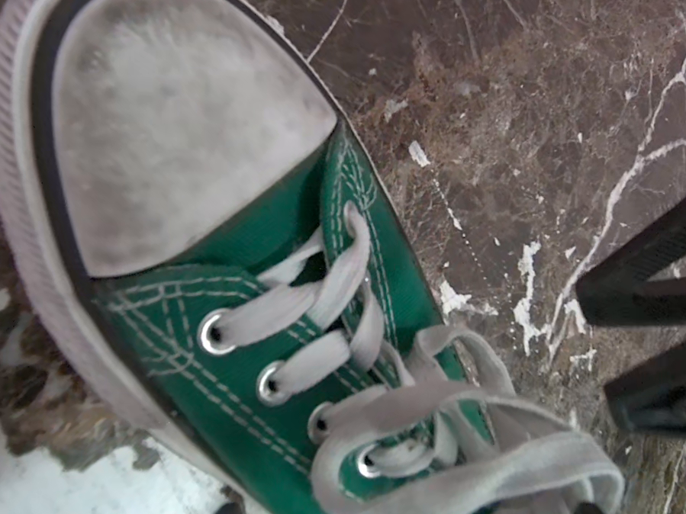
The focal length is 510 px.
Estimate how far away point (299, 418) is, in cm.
12.3
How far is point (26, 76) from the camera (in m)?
0.09
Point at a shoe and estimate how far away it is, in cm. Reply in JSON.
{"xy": [223, 279], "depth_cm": 10.8}
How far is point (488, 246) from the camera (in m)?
0.23
